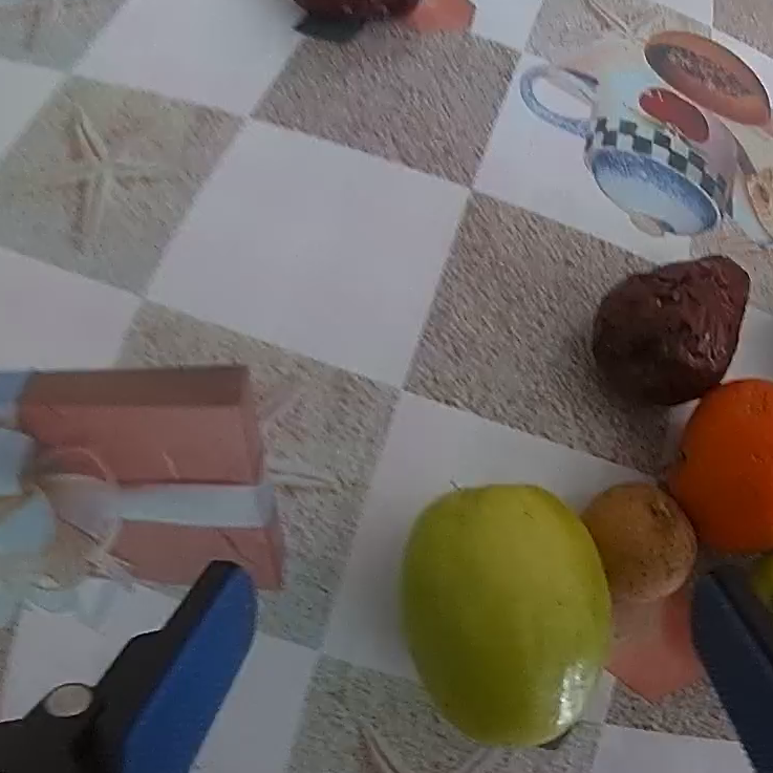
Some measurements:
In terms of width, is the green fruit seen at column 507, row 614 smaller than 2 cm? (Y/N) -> N
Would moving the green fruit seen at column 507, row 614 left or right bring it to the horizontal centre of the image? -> left
